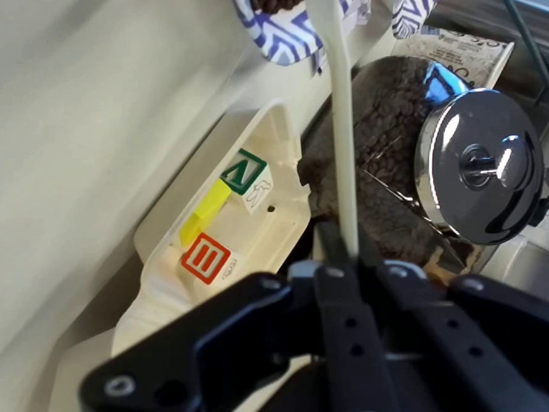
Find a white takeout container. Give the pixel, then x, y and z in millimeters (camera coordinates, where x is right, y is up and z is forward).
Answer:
(258,234), at (-16, -28, 449)

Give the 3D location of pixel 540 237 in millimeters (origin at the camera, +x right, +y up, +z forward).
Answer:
(383, -46, 675)

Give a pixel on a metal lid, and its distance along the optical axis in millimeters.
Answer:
(478, 167), 386 millimeters

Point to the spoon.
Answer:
[344,123]

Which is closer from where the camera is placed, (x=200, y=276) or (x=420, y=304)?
(x=420, y=304)

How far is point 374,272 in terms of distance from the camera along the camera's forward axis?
0.131m

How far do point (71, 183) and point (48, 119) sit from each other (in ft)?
0.124

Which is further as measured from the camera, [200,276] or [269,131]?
[200,276]

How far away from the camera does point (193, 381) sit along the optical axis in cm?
8.7

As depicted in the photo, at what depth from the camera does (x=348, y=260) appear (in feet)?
0.461

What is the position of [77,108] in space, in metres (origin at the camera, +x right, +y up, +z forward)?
(-0.084, 0.042, 0.191)

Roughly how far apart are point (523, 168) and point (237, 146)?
248mm

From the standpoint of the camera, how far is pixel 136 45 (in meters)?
0.201

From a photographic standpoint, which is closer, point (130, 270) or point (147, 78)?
point (147, 78)

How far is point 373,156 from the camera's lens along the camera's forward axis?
376 millimetres

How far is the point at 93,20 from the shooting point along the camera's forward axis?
17.6 centimetres

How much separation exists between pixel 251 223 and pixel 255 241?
0.030m

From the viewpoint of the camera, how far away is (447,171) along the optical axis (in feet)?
1.222

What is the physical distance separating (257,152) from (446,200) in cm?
15.6

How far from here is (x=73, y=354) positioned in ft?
0.817
